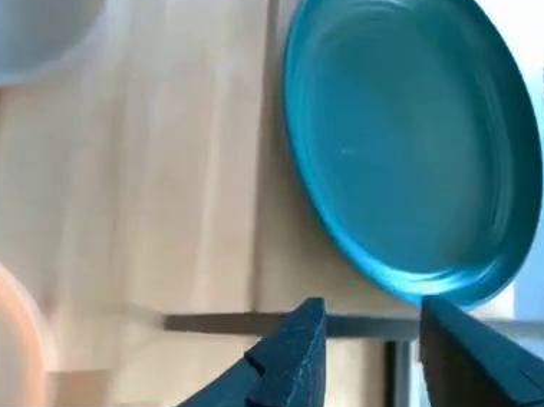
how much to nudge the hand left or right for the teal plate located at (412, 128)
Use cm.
Right: 3.7 cm
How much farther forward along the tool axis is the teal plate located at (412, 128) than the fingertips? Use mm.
192 mm
